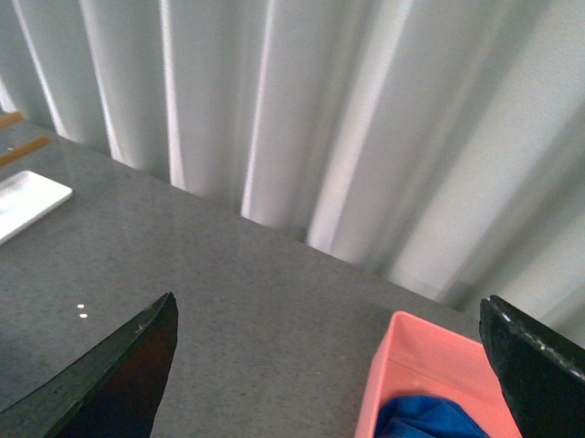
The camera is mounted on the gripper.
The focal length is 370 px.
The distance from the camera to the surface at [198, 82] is 0.576 meters.
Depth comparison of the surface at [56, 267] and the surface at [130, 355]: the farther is the surface at [56, 267].
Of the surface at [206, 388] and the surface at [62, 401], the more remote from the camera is the surface at [206, 388].
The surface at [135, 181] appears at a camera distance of 0.736 meters.
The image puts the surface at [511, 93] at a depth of 0.411 meters.
